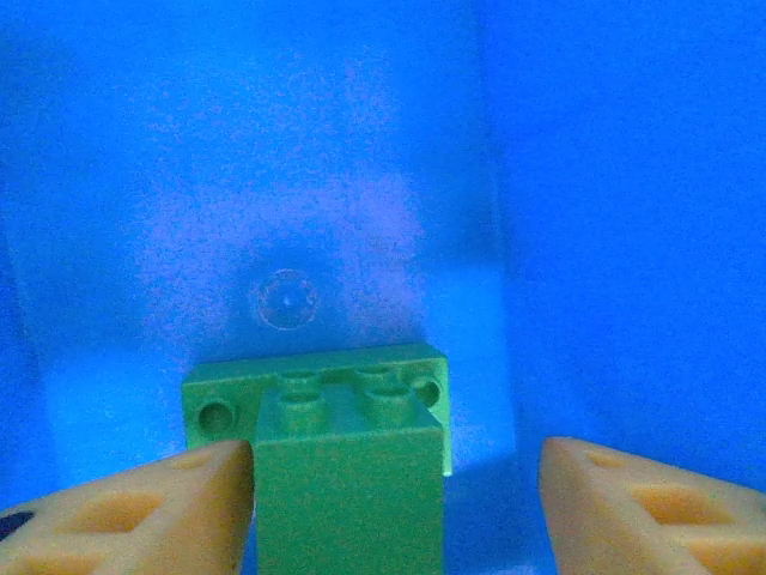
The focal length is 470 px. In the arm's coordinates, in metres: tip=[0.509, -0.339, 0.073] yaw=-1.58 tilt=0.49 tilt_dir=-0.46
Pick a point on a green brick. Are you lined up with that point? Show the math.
Green brick: at (347, 461)
Going straight down, the gripper lands at: (395, 465)
Error right in the picture ≈ -0.012 m
Error up in the picture ≈ 0.008 m
Picture right, in the arm's axes = (cos(yaw), sin(yaw)) = (cos(-1.58), sin(-1.58)) = (-0.009, -1.000)
Picture up, in the arm's axes = (-sin(yaw), cos(yaw)) = (1.000, -0.009)
Move = error right × picture right + error up × picture up = -0.012 × (-0.009, -1.000) + 0.008 × (1.000, -0.009) = (0.008, 0.012) m
Goal = tip + move = (0.509, -0.339) + (0.008, 0.012) = (0.517, -0.327) m
Distance to move = √(0.008² + 0.012²) = 0.014 m
Lined up (within 0.02 m)? 0.014 < 0.02, so yes
